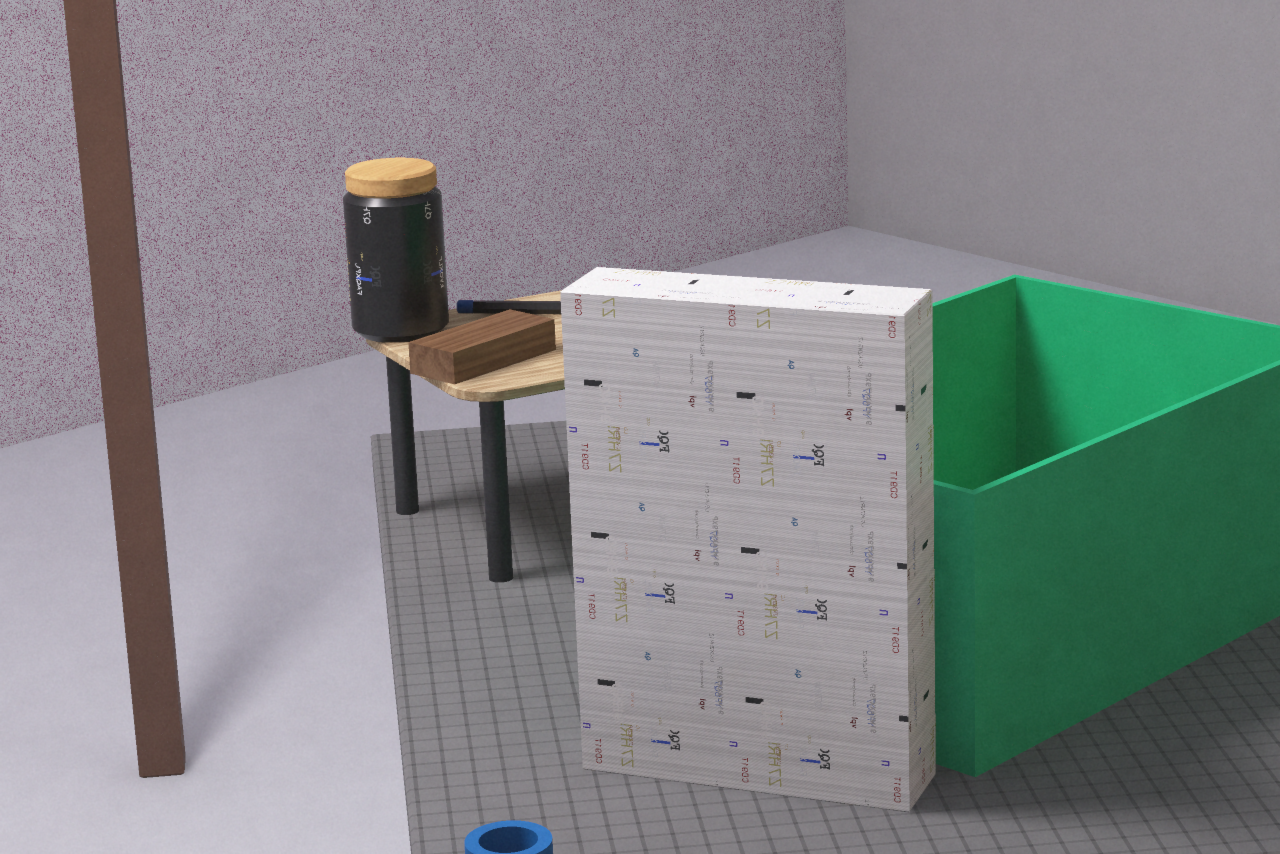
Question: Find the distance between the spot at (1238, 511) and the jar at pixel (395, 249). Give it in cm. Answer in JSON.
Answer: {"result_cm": 60}

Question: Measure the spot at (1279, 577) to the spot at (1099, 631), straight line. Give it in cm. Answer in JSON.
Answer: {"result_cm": 20}

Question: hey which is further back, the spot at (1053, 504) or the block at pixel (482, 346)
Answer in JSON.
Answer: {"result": "block at pixel (482, 346)"}

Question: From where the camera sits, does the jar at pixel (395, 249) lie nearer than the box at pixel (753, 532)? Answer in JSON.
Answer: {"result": false}

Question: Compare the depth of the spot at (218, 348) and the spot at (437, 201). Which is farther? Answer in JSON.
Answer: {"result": "spot at (218, 348)"}

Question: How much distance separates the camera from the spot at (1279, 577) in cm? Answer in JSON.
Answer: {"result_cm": 188}

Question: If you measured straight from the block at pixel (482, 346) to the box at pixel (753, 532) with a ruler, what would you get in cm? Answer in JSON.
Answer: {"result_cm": 41}

